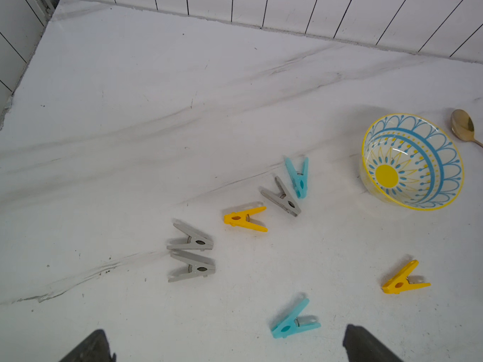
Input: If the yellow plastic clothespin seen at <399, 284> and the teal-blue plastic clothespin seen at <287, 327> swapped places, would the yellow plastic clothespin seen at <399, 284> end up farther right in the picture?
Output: no
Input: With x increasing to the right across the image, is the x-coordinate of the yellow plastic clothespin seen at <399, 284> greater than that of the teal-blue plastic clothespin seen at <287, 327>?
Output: yes
